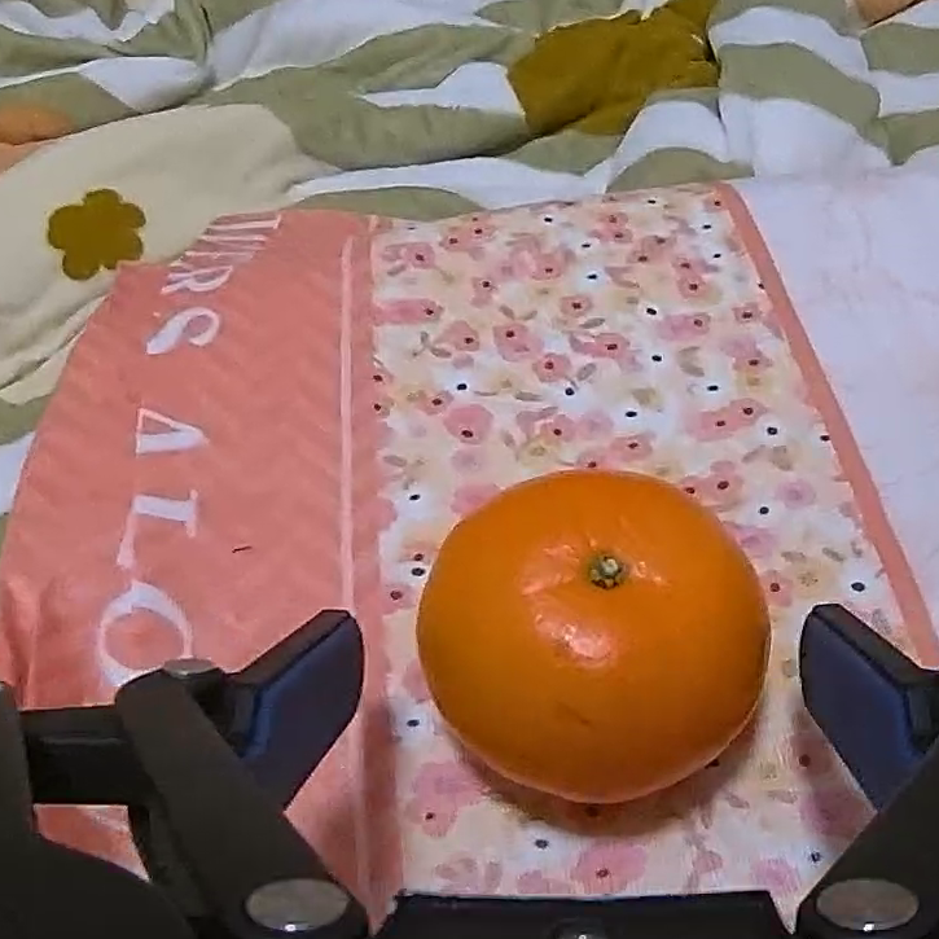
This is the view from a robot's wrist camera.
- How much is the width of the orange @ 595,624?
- about 55 millimetres
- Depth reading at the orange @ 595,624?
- about 144 millimetres
